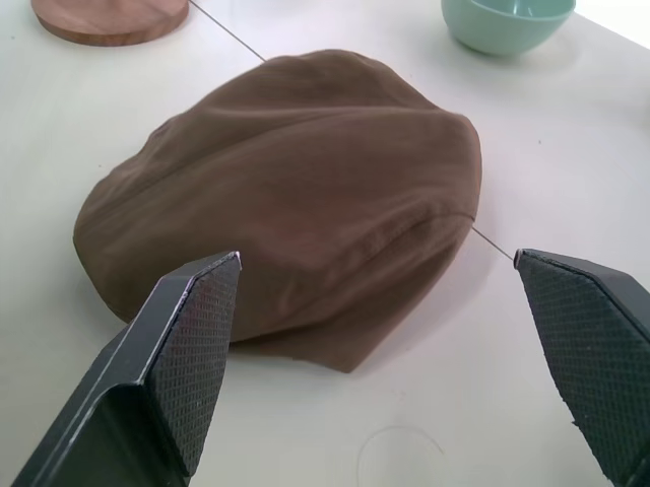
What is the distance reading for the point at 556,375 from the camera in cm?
8.5

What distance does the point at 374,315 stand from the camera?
22.2 cm

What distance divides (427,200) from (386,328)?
0.244ft

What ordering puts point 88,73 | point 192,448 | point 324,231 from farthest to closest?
1. point 88,73
2. point 324,231
3. point 192,448

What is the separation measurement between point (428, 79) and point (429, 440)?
13.50 inches

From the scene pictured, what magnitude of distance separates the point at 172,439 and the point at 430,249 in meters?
0.17

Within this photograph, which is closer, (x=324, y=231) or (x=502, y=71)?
(x=324, y=231)

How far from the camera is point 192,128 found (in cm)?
23.0

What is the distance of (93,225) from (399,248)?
16.5cm

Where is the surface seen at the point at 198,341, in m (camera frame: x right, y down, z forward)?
(-0.023, 0.018, 0.075)

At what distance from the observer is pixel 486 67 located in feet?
1.43

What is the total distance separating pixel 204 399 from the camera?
0.08 metres

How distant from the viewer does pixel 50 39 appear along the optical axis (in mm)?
383

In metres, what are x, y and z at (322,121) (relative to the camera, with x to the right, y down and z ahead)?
(0.002, -0.070, 0.228)

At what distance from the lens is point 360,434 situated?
0.678ft

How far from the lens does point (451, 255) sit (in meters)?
0.22

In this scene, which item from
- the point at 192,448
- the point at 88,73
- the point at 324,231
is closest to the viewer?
the point at 192,448

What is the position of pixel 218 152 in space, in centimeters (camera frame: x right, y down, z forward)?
(-5.5, -5.0, 22.0)

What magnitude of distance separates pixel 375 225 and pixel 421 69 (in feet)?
0.95

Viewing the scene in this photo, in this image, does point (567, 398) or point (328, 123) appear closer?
point (567, 398)

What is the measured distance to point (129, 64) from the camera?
1.232ft

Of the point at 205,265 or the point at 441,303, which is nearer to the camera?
the point at 205,265

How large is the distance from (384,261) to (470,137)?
104 millimetres
